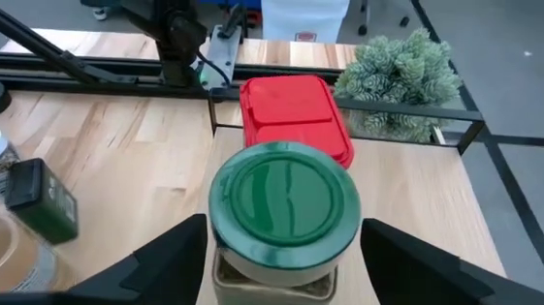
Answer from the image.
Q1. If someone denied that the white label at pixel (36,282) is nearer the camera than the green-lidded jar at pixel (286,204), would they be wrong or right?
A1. right

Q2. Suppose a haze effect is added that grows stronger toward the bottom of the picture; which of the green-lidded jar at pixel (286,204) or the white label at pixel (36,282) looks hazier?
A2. the white label

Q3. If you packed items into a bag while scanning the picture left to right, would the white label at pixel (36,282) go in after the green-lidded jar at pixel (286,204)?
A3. no

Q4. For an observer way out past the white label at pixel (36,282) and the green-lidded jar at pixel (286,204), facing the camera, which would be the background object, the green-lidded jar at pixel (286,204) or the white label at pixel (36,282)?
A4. the green-lidded jar

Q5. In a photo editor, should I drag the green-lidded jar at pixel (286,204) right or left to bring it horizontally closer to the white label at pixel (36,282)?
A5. left

